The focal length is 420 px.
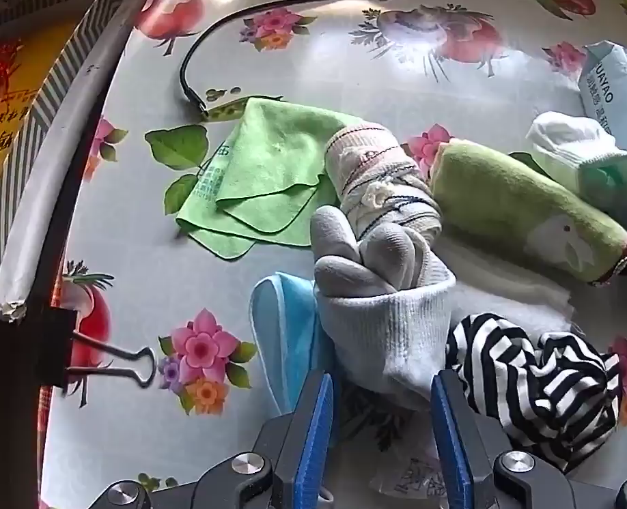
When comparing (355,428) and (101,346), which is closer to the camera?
(355,428)

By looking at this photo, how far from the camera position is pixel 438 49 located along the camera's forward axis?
0.933ft

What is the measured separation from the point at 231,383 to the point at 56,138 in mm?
255

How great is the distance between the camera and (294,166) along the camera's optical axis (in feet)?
0.830

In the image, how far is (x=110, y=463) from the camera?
0.208 meters

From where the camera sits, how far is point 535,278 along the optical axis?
19.7cm

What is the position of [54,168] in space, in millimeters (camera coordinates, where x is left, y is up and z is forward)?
(214, 72, 293)

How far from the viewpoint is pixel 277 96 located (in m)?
0.278

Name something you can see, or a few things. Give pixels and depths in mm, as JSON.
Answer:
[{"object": "grey-and-white glove", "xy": [382, 290], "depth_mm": 165}, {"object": "white-green sock ball", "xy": [580, 150], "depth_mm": 183}, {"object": "binder clip", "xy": [108, 358], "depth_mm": 229}, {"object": "blue mask", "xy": [283, 331], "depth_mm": 182}, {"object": "striped black-and-white cloth", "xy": [539, 375], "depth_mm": 159}, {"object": "light green cloth", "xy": [262, 174], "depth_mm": 253}]

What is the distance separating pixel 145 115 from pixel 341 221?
0.623ft

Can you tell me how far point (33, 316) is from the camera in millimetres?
244

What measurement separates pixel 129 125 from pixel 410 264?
22.8cm

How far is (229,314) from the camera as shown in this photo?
23.1cm

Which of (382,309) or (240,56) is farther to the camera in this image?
(240,56)

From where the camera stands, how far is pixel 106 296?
9.50 inches

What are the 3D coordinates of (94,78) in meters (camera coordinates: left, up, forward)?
(0.204, 0.159, 0.321)

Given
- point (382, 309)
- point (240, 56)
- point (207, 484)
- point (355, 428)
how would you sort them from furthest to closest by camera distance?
point (240, 56), point (355, 428), point (382, 309), point (207, 484)

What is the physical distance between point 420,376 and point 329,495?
8.9 centimetres
